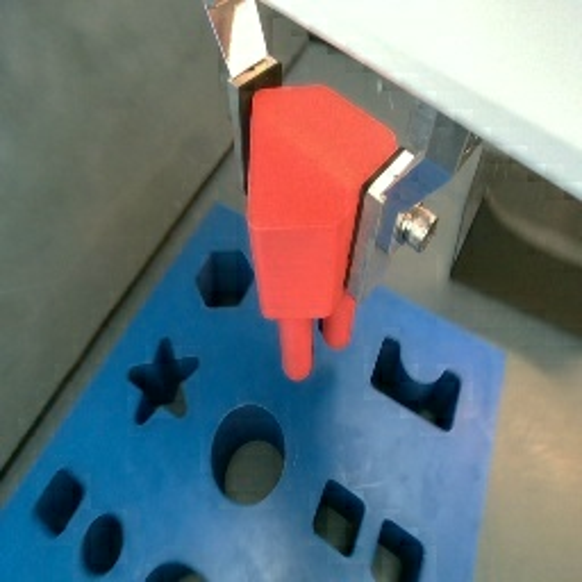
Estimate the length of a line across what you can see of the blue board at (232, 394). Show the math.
Real size ≈ 25.2 cm
Edges: (85, 394), (499, 394)
Size in pixels = 499 − 85 = 414 px
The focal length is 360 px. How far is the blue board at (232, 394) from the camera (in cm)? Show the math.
Distance = focal length × real size ÷ size in pixels = 360 × 25.2 ÷ 414 = 21.9 cm
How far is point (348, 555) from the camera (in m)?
0.18
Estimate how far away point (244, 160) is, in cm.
14.7
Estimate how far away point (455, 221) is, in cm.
34.4
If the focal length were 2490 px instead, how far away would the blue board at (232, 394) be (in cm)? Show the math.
Distance = focal length × real size ÷ size in pixels = 2490 × 25.2 ÷ 414 = 151.6 cm
